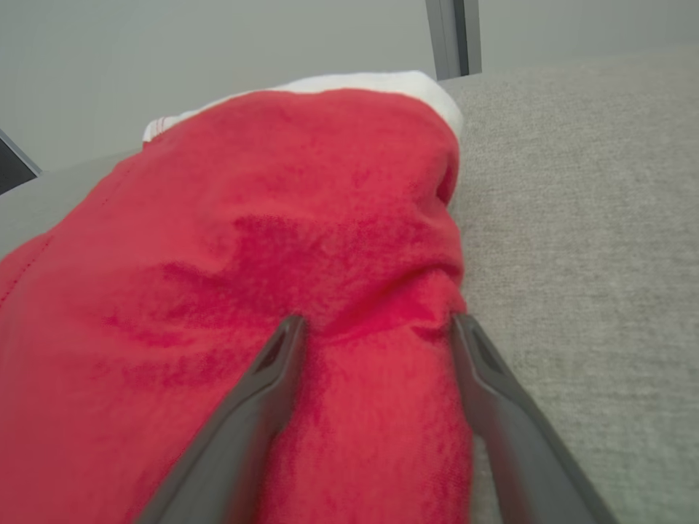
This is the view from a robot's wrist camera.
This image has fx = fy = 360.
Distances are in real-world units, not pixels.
- spatial distance the spot at pixel [68, 152] to the spot at pixel [284, 135]: 1069 millimeters.
- the spot at pixel [111, 211] distance from viewpoint: 120 millimeters.
- the spot at pixel [293, 416] distance from viewpoint: 86 millimeters.
- which nearer the spot at pixel [68, 152] or the spot at pixel [284, 135]: The spot at pixel [284, 135].
